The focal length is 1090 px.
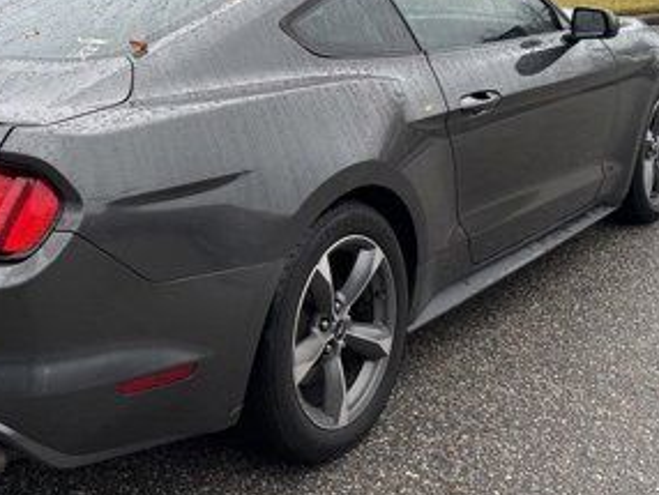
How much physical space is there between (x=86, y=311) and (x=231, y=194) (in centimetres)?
46

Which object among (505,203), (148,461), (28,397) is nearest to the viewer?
(28,397)

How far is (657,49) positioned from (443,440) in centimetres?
267

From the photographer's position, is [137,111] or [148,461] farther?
[148,461]

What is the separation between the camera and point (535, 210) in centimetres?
408

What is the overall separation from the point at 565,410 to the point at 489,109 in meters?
0.98

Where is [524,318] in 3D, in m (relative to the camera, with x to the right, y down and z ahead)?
(0.71, 0.26, 4.17)

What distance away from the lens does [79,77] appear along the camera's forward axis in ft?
8.65

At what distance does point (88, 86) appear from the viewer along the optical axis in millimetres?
2568

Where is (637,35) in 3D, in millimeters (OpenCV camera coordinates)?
(1376, -956, 5002)

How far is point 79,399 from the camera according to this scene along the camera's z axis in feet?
7.78

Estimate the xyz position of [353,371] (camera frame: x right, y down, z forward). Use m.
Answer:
(0.07, 0.36, 3.22)

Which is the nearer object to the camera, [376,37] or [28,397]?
[28,397]

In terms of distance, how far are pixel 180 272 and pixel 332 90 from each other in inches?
31.4

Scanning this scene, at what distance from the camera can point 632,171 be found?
5058 millimetres

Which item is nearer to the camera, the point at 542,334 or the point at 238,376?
the point at 238,376

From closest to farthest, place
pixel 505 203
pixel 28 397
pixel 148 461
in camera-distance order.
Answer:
1. pixel 28 397
2. pixel 148 461
3. pixel 505 203

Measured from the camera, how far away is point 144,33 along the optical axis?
9.66ft

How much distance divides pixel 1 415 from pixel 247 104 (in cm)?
97

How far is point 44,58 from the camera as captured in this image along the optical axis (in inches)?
112

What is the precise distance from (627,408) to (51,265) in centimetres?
195

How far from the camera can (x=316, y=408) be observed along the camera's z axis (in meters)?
3.06

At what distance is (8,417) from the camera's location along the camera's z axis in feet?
7.57
